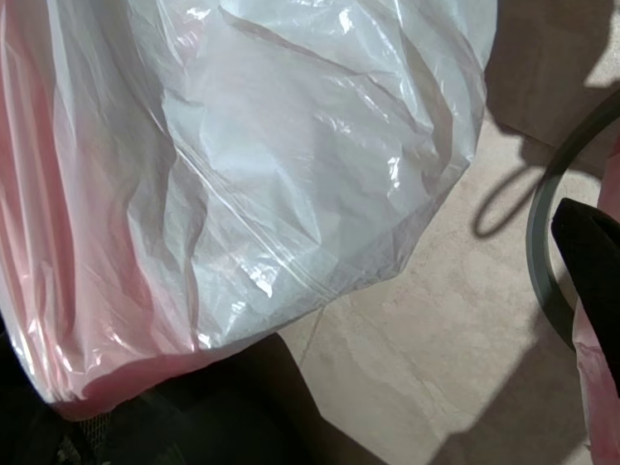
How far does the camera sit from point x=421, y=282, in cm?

48.9 cm.

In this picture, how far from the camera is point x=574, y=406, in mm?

451 mm.

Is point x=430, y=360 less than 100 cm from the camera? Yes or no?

Yes.

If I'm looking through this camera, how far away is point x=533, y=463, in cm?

49.1 cm.

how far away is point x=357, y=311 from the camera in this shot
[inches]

21.3 in.

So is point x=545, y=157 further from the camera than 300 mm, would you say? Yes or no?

Yes.

